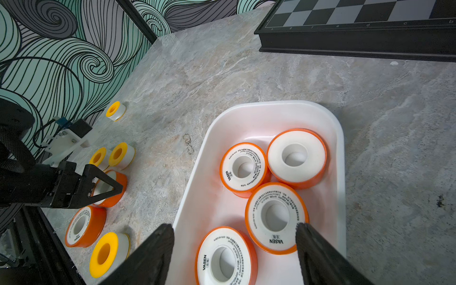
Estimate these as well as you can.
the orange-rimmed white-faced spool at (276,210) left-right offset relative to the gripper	0.052 metres to the right
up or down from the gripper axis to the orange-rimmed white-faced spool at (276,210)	down
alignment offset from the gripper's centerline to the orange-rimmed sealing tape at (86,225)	0.283 metres to the left and 0.186 metres down
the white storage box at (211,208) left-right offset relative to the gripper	0.029 metres to the left
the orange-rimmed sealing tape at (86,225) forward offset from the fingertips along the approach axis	0.144 metres
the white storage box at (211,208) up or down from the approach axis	down
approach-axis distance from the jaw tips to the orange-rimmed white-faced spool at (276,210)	0.074 metres
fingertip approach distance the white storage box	0.095 metres
